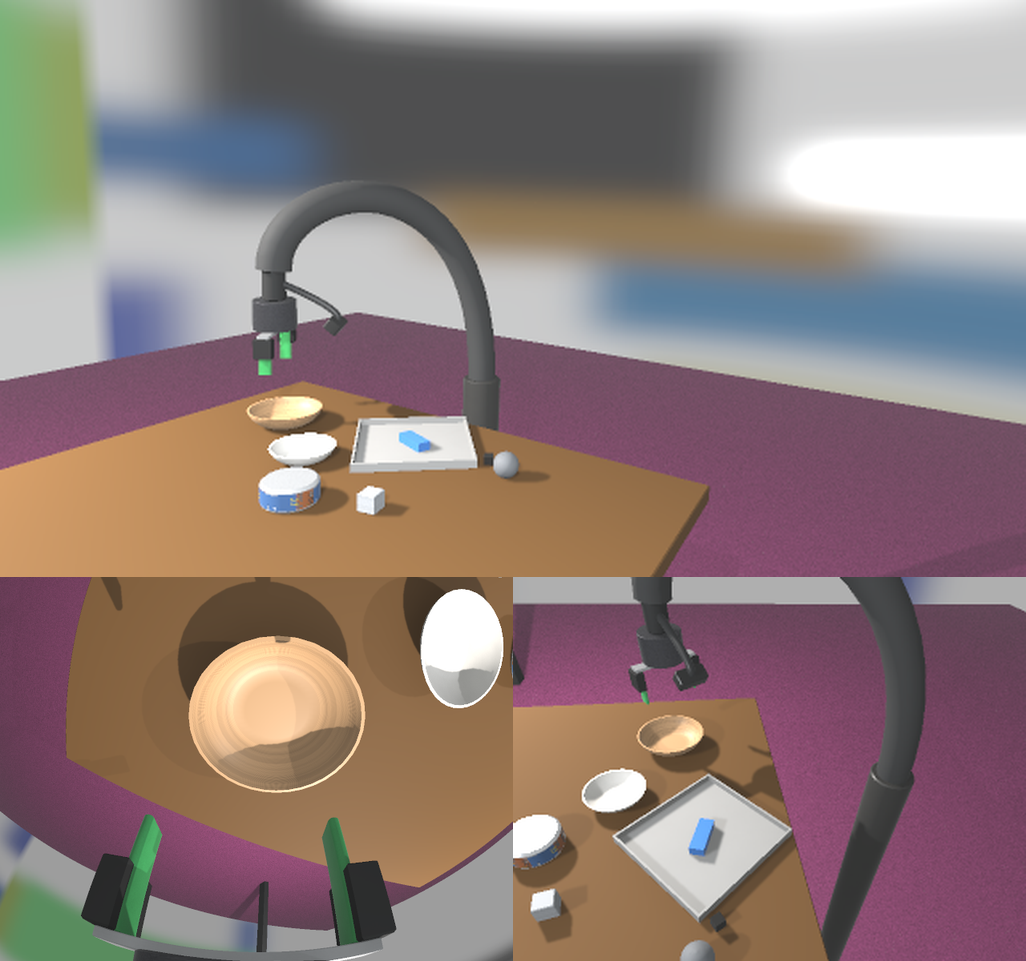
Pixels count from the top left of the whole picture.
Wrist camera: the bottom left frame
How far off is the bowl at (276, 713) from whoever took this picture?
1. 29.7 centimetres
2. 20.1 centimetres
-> 2
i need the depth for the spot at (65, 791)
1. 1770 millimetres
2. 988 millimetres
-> 1
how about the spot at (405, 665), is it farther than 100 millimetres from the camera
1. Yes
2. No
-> 1
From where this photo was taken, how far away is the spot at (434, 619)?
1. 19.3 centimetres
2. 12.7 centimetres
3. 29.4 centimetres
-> 2
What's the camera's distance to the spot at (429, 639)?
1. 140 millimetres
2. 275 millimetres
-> 1
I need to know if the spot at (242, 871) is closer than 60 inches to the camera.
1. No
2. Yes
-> 1
